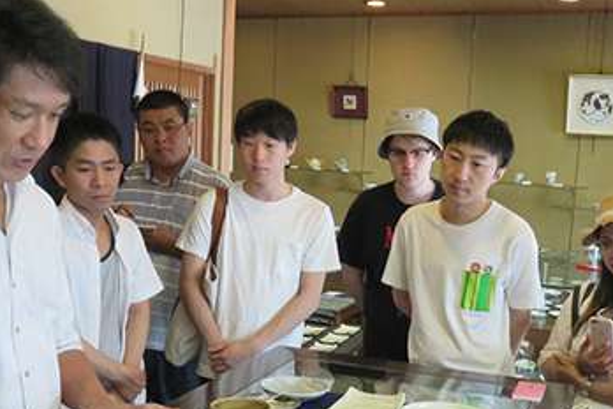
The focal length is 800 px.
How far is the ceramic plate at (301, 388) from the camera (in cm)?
181.7
